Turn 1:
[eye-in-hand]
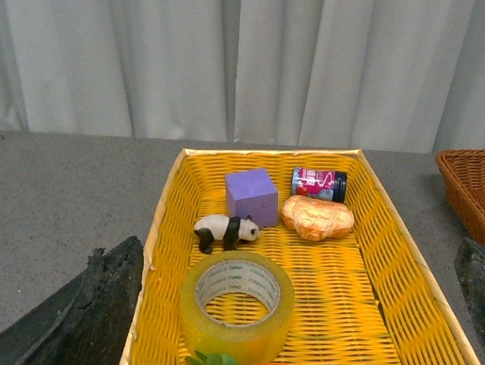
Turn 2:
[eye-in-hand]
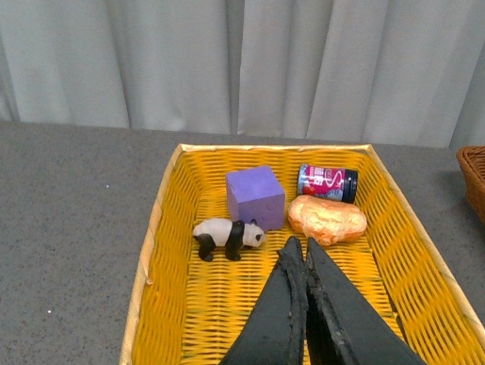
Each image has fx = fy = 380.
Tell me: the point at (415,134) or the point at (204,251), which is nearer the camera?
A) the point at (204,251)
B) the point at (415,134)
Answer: A
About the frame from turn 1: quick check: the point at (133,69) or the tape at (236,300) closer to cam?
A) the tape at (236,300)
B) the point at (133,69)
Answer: A
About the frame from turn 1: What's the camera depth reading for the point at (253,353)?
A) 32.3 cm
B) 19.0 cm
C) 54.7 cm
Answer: A
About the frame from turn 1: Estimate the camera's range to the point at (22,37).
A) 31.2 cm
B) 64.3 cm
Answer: B
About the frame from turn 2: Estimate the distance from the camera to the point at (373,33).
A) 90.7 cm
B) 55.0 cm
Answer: B
